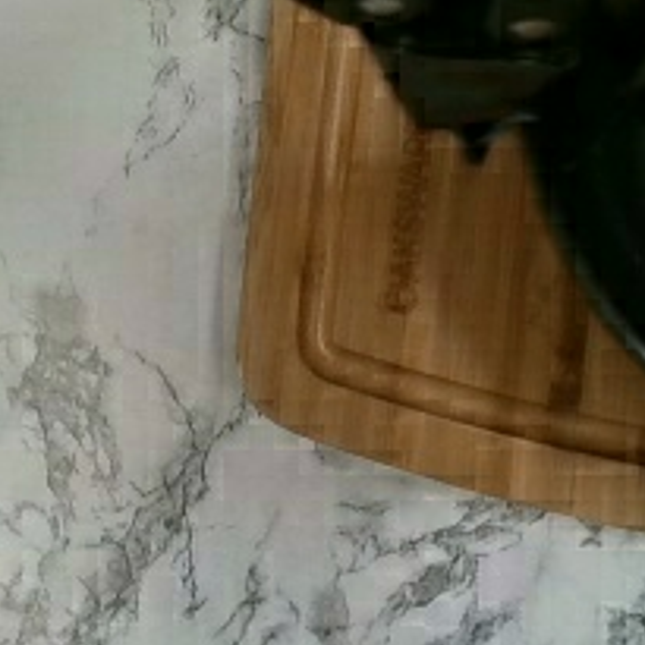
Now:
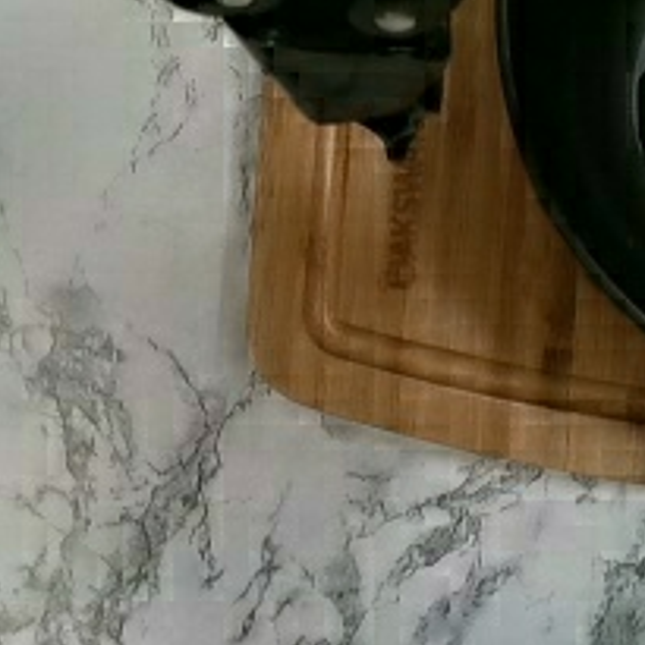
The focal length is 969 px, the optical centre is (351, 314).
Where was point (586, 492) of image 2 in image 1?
[592, 535]
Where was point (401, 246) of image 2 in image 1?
[402, 269]
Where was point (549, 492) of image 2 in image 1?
[552, 533]
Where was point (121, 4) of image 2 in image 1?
[121, 1]
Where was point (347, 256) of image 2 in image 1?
[346, 276]
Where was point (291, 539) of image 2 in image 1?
[277, 570]
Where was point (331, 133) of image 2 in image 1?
[333, 146]
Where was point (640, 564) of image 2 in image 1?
out of view
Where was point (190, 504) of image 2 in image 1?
[173, 529]
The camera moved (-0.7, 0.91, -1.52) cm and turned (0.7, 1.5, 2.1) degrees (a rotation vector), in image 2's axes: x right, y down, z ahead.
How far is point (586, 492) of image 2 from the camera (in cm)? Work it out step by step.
Match in image 1: (592, 535)
Lens distortion: small
With the camera's turn undone = (592, 535) rotated by (-0.7, -1.5, -2.1) degrees = (574, 538)
Shift in y = 538 − 492 = 46 px
Pixels from centre = 538 − 314 = 224 px
Depth = (focal length × move down − pixels from centre × move ahead) ÷ shift = (969 × 0.91 − 224 × (-1.52)) ÷ 46 = (881.79 − (-340.48)) ÷ 46 = 1222.27 ÷ 46 = 26.6 cm
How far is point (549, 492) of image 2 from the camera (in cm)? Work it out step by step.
Match in image 1: (552, 533)
Lens distortion: small
With the camera's turn undone = (552, 533) rotated by (-0.7, -1.5, -2.1) degrees = (534, 537)
Shift in y = 537 − 492 = 45 px
Pixels from centre = 537 − 314 = 223 px
Depth = (focal length × move down − pixels from centre × move ahead) ÷ shift = (969 × 0.91 − 223 × (-1.52)) ÷ 45 = (881.79 − (-338.96)) ÷ 45 = 1220.75 ÷ 45 = 27.1 cm
